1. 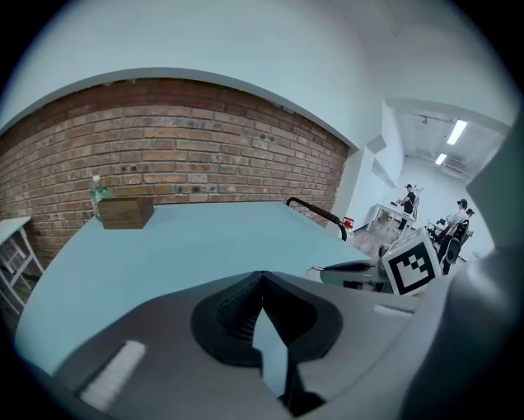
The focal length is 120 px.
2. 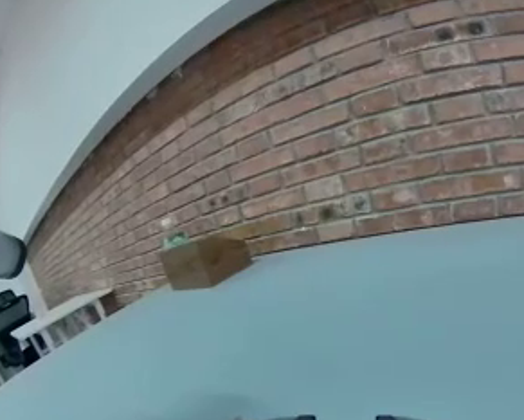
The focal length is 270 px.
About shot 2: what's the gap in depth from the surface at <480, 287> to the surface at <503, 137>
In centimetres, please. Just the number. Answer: 21
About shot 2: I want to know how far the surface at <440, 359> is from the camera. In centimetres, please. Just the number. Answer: 16
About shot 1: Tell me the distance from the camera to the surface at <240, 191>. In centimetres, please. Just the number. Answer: 79
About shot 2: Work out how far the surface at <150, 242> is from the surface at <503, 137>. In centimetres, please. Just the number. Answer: 130
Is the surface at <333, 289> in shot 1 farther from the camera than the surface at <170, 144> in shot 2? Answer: no
